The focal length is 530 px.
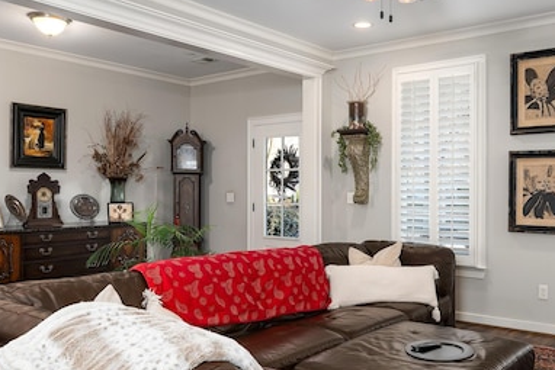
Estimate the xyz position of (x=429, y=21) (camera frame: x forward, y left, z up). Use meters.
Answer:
(4.42, -1.30, 1.41)

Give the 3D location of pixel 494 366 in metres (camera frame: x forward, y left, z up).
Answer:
(2.31, -0.97, -0.82)

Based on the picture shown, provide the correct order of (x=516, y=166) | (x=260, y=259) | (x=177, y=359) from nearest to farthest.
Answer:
(x=177, y=359) < (x=260, y=259) < (x=516, y=166)

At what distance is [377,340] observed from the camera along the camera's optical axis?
273 centimetres

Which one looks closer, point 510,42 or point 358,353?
point 358,353

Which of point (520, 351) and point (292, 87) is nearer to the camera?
point (520, 351)

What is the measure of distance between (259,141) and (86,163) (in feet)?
6.31

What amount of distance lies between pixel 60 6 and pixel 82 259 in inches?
110

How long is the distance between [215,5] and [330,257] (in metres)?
2.17

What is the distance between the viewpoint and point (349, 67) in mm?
5473

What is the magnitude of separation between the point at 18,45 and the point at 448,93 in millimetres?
4244

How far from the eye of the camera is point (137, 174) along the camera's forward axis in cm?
659

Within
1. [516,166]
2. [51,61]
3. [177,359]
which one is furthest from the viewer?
[51,61]

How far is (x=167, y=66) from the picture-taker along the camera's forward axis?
6.38 metres

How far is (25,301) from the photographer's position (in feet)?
8.28

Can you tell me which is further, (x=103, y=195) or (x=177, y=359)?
(x=103, y=195)

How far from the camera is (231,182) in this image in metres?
6.80

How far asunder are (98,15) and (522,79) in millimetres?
3309

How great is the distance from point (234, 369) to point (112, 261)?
4.70m

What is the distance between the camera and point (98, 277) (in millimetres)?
2885

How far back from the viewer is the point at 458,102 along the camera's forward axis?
15.3ft

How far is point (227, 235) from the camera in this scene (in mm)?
6845

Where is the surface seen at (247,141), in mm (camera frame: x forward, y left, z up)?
(6596, 346, 535)
